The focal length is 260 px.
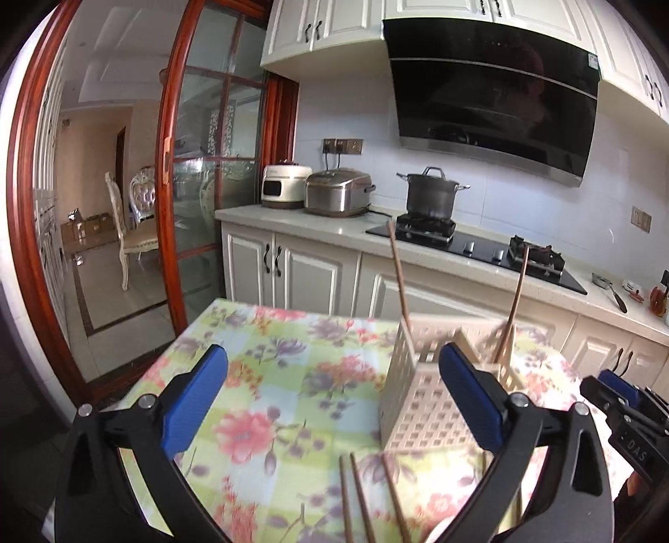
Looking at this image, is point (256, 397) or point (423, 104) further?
point (423, 104)

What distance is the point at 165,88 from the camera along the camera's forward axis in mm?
778

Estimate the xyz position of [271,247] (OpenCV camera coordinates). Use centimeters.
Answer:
(-25.3, -11.3, 104.1)

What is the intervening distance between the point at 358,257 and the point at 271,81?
4.360 feet

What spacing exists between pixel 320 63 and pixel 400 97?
1.658 feet

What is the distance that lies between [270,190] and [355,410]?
1.144 metres

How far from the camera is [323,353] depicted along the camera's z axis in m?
0.417

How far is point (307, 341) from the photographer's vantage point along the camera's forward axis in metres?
0.446

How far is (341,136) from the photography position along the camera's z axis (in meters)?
1.333

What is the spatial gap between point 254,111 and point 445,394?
1.704 meters

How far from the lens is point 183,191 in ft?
3.671

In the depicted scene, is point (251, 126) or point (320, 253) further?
point (251, 126)

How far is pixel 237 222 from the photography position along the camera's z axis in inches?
43.05

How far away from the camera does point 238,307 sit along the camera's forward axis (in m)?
0.525

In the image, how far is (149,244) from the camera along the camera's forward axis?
190.0 cm

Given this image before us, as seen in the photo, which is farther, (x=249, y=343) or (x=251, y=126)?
(x=251, y=126)

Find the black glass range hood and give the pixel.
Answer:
(494, 96)

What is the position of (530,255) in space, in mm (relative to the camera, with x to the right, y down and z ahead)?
(709, -69, 730)
